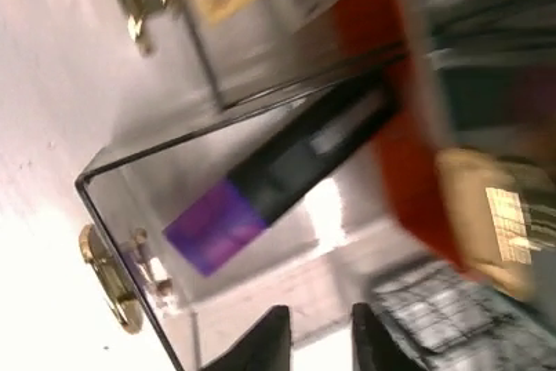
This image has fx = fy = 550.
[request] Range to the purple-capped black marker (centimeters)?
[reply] 21.3 centimetres
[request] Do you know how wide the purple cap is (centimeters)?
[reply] 3.1 centimetres
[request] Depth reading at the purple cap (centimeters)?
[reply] 20.5 centimetres
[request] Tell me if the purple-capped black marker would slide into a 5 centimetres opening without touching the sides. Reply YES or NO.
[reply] YES
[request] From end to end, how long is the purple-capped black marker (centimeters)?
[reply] 10.5 centimetres
